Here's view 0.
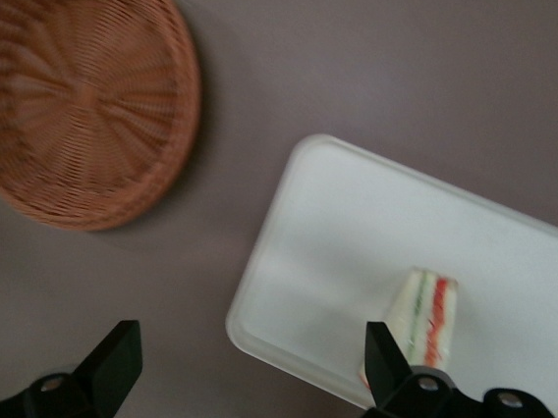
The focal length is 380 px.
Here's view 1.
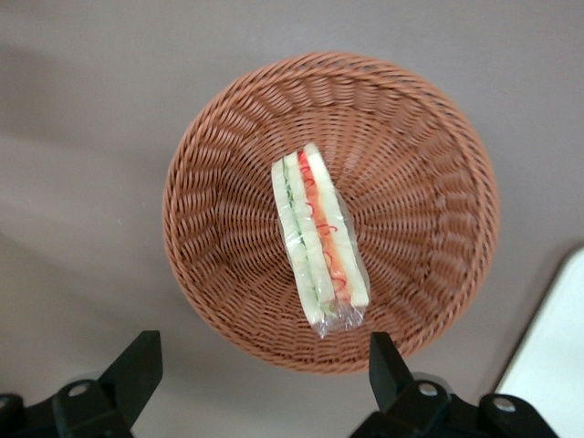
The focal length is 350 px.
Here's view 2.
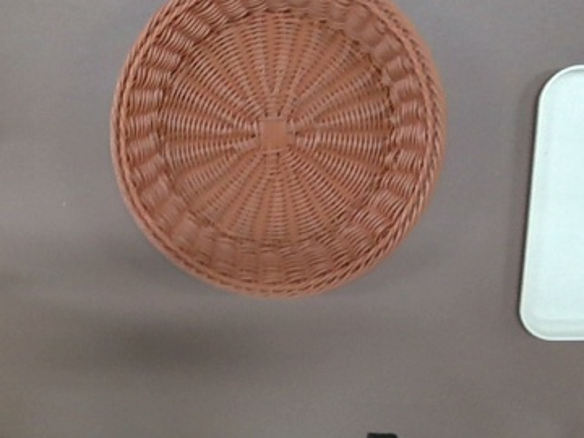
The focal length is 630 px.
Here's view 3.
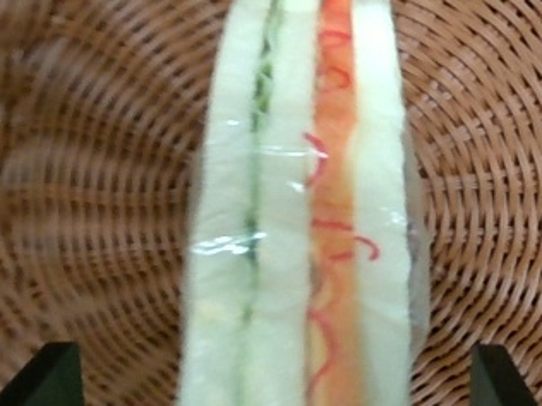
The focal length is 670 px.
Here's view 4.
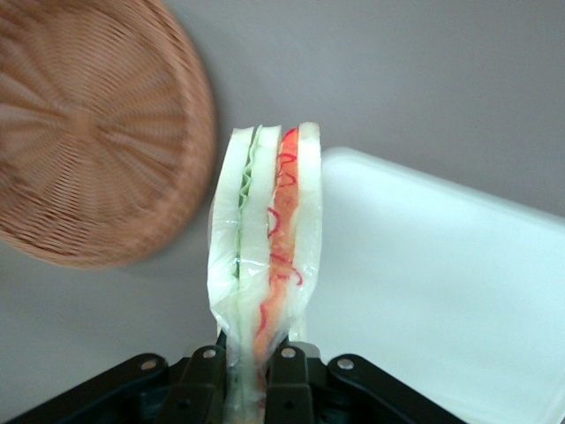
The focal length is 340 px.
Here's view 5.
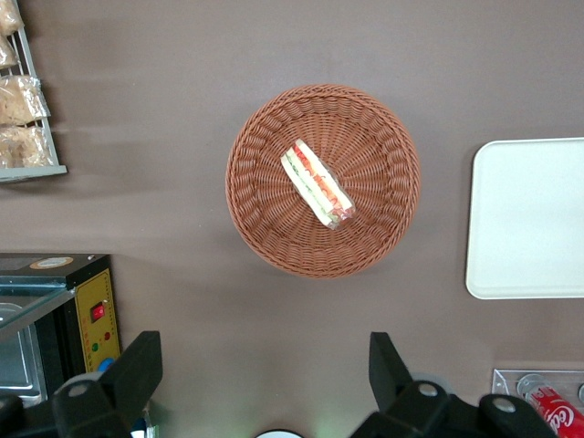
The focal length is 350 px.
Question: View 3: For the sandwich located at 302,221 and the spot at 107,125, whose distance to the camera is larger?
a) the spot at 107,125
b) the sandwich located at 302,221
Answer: a

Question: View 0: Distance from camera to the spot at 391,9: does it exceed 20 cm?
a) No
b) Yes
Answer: b

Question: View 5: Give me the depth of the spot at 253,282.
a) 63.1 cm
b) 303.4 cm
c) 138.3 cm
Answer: a

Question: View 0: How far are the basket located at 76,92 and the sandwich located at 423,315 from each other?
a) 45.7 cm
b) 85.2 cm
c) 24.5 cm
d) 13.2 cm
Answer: a

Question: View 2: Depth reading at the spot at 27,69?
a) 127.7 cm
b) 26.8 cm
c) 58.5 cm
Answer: c

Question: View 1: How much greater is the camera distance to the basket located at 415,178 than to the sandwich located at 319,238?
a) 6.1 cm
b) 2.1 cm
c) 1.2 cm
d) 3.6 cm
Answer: a

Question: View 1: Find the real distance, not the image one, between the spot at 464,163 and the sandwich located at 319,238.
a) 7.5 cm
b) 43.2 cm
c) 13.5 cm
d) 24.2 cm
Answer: c

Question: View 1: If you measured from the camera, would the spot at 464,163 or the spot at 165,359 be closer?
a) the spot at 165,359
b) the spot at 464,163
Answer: b

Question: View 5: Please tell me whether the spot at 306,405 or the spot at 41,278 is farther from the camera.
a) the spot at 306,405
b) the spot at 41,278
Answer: a

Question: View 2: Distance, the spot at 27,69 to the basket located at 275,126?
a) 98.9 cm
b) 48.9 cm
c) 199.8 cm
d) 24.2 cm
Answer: d

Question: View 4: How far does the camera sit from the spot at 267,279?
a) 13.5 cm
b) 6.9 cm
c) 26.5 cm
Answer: a

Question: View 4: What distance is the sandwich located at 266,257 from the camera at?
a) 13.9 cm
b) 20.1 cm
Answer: a

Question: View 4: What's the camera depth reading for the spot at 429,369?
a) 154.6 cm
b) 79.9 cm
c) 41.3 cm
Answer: c

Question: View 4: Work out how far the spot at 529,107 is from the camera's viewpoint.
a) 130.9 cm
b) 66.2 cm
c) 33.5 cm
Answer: c

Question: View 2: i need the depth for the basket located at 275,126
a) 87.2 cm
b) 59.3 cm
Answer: b

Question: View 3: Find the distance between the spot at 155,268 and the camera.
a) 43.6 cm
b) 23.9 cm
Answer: b

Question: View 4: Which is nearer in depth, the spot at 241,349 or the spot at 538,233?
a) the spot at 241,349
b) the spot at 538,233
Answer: a

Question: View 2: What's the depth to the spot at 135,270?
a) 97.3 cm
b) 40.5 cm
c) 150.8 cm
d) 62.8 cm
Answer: d

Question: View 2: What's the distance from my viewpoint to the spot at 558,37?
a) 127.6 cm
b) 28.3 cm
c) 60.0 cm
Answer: c

